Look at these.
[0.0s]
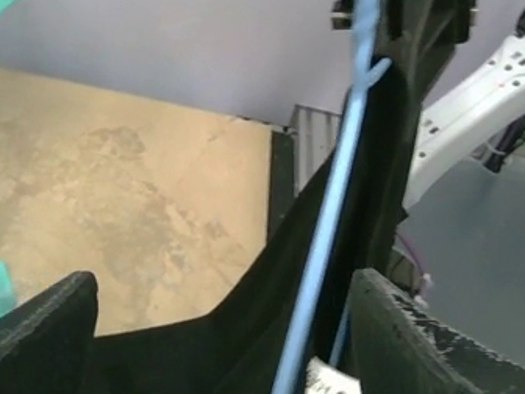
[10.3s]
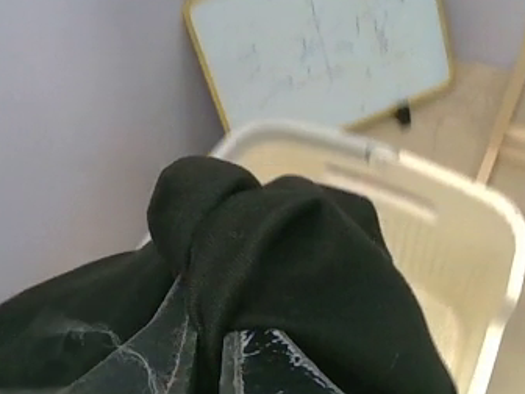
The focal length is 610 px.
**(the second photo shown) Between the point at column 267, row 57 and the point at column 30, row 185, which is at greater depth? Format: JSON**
{"estimate": "point at column 267, row 57"}

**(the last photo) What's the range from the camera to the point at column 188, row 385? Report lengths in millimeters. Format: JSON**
{"estimate_mm": 81}

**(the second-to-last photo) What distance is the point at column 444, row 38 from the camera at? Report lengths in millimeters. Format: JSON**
{"estimate_mm": 313}

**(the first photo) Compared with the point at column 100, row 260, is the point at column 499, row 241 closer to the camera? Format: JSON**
{"estimate": false}

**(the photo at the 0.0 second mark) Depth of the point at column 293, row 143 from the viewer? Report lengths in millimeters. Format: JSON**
{"estimate_mm": 870}

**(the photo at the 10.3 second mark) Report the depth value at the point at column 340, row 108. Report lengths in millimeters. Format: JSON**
{"estimate_mm": 744}

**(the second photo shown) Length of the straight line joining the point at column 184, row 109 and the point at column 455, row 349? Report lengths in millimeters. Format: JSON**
{"estimate_mm": 389}

